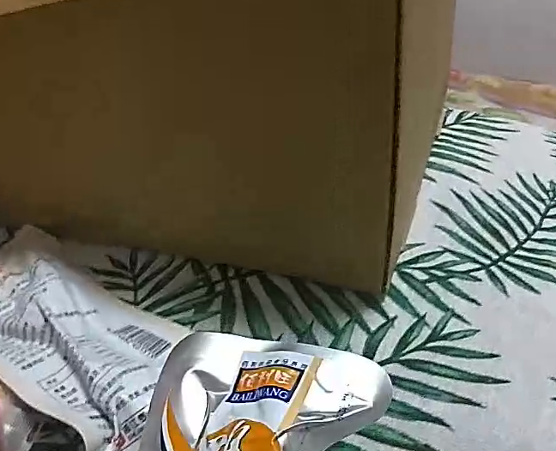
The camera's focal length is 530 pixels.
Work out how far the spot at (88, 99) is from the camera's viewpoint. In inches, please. 7.7
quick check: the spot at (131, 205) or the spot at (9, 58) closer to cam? spot at (9, 58)
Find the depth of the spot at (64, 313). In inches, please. 7.4
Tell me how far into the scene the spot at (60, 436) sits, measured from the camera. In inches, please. 6.4
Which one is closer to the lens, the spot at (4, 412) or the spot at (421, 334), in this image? spot at (4, 412)
